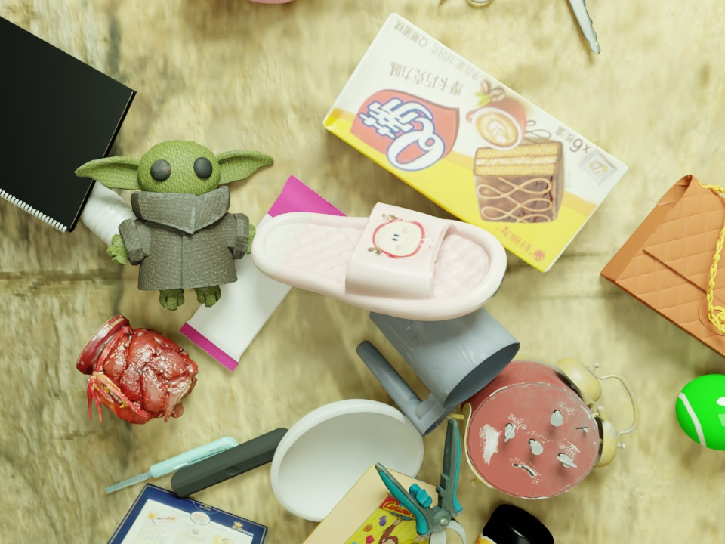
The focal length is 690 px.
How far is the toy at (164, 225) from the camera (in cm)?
63.5
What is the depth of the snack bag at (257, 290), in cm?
67.8
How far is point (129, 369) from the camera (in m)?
0.63
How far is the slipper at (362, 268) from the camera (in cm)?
58.3
